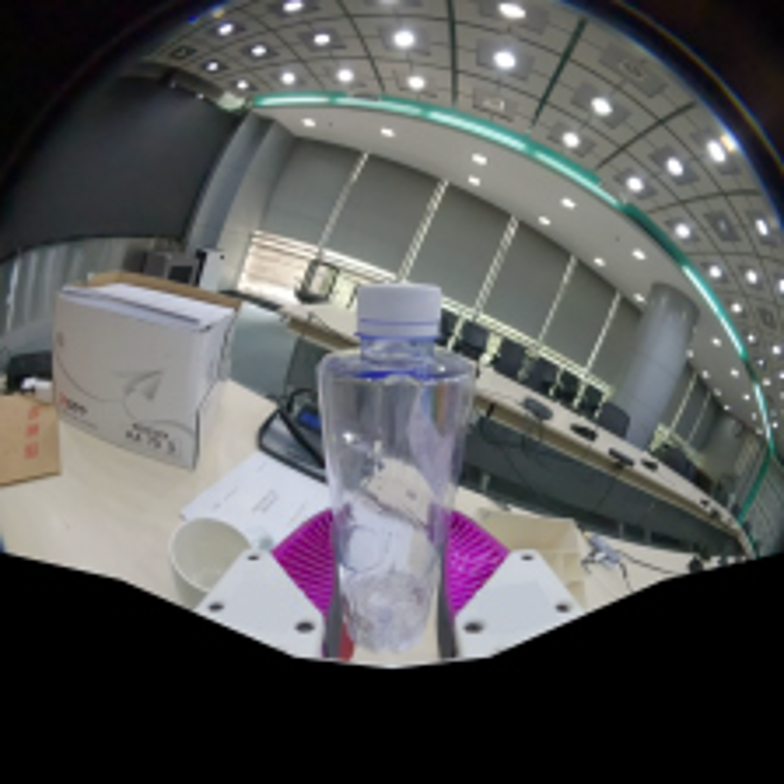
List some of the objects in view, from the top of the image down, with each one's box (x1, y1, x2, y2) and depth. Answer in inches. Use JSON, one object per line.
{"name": "black office chair", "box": [294, 259, 340, 304], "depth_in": 186.1}
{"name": "black office chair", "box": [455, 322, 490, 360], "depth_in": 186.5}
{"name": "black office chair", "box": [494, 340, 525, 382], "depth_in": 187.3}
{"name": "black office chair", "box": [525, 357, 556, 396], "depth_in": 192.1}
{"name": "black office chair", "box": [553, 371, 581, 406], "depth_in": 196.8}
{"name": "black office chair", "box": [578, 385, 602, 420], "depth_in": 199.3}
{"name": "black office chair", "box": [595, 402, 630, 438], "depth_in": 108.0}
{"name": "white paper sheet", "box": [182, 452, 329, 550], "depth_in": 15.9}
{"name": "beige tray", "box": [476, 508, 588, 609], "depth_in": 17.0}
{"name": "white cup", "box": [168, 518, 252, 609], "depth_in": 8.7}

